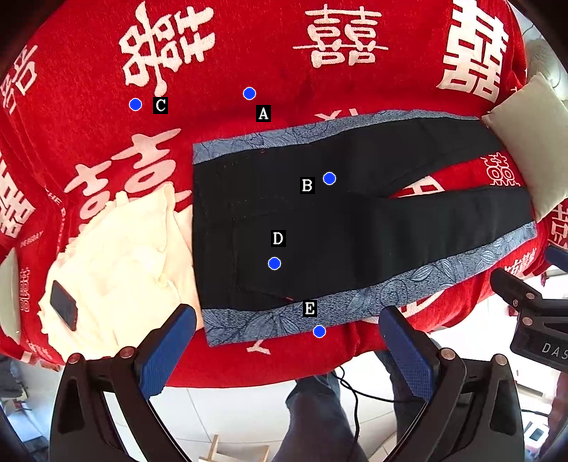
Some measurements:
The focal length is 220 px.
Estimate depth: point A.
About 14.1 in.
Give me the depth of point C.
About 11.5 in.
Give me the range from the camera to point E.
About 12.6 in.
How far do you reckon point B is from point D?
About 6.8 in.
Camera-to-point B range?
About 14.2 in.
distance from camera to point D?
About 12.7 in.
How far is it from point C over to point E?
About 21.2 in.
